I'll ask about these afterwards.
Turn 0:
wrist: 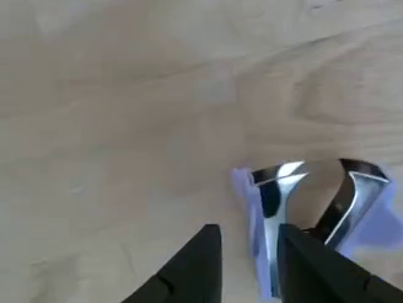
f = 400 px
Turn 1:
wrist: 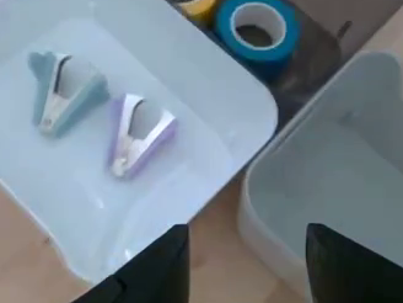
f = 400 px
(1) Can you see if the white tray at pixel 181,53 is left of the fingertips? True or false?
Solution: True
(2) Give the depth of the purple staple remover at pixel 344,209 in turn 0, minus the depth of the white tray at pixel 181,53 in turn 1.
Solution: -0.12 m
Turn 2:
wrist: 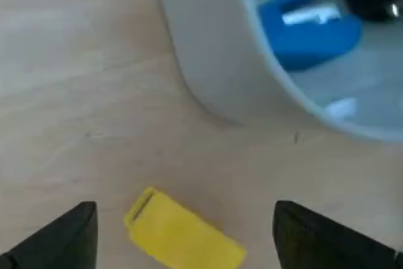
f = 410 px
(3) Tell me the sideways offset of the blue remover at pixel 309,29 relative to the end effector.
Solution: Right 0.04 m
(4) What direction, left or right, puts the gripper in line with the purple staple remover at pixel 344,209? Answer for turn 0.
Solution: Right
